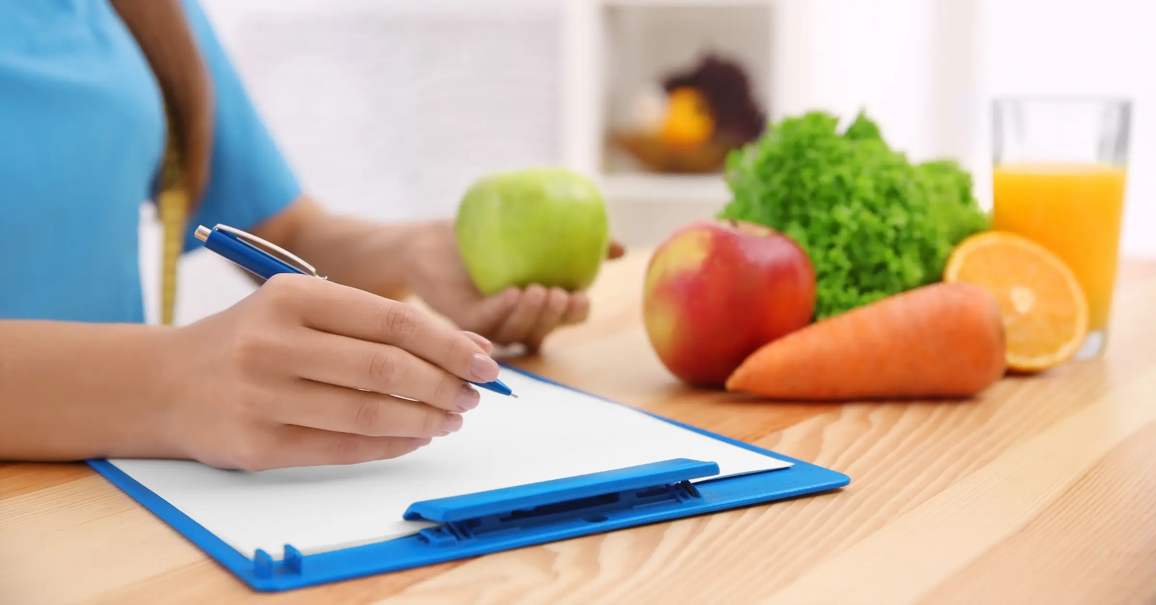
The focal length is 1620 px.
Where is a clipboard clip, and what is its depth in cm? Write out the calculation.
Pixel: (561, 502)
Opposite edges: (406, 519), (718, 472)
Size in the image = √((718 - 406)² + (519 - 472)²) = 316 px
Real size ≈ 10.9 cm
Depth = focal length × real size / size in the image = 1620 × 10.9 / 316 = 55.9 cm
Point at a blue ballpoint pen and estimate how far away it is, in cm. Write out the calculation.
Pixel: (275, 264)
Opposite edges: (197, 227), (516, 396)
Size in the image = √((516 - 197)² + (396 - 227)²) = 361 px
Real size ≈ 13.9 cm
Depth = focal length × real size / size in the image = 1620 × 13.9 / 361 = 62.4 cm
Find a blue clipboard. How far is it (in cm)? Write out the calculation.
Pixel: (510, 511)
Opposite edges: (105, 477), (845, 477)
Size in the image = 845 - 105 = 740 px
Real size ≈ 25.3 cm
Depth = focal length × real size / size in the image = 1620 × 25.3 / 740 = 55.4 cm
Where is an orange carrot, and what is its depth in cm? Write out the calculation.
Pixel: (886, 350)
Opposite edges: (729, 378), (1001, 330)
Size in the image = √((1001 - 729)² + (378 - 330)²) = 276 px
Real size ≈ 12.7 cm
Depth = focal length × real size / size in the image = 1620 × 12.7 / 276 = 74.5 cm
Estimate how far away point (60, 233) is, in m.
0.862
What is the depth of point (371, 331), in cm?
58.8
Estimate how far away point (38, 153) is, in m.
0.829
